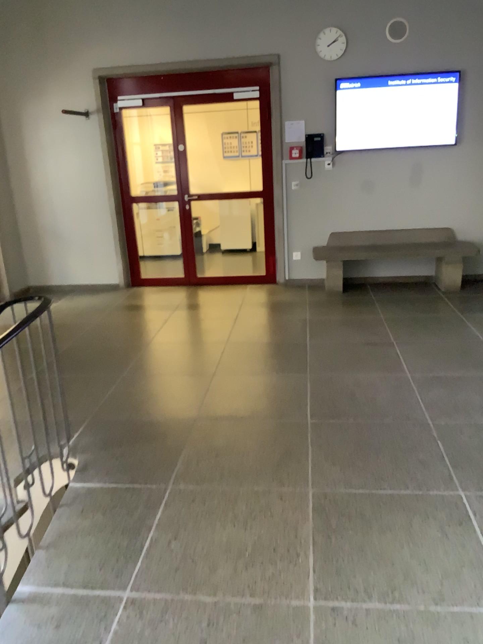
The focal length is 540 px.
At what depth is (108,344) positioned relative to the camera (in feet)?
15.3

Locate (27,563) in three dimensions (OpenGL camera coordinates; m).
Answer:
(-0.86, -1.01, -2.19)

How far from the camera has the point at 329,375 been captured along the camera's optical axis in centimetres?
384

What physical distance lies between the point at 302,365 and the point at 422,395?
942mm

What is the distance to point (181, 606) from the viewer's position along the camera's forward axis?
1.95m

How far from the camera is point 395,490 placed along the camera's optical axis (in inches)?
99.2

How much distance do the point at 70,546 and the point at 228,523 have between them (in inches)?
26.6

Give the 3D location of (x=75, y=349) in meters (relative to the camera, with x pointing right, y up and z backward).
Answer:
(-1.41, -0.30, -4.59)

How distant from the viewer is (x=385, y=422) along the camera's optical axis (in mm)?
3133

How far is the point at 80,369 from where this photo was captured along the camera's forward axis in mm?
4137

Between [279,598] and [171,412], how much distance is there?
5.29 ft

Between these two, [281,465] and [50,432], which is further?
[281,465]

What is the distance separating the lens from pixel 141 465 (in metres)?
2.84

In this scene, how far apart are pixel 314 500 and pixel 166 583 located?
0.77 m

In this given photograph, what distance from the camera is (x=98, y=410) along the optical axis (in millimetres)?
3480

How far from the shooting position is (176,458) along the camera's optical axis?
2896 mm

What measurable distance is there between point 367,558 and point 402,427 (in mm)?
1077

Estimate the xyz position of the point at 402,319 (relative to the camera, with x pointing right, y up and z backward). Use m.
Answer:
(1.47, -0.04, -4.88)

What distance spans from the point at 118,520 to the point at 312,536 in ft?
2.82

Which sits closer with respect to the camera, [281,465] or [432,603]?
[432,603]

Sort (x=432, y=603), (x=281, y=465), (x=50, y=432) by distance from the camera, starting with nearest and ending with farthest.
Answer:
(x=432, y=603) < (x=50, y=432) < (x=281, y=465)

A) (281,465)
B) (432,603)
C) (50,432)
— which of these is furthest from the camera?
(281,465)
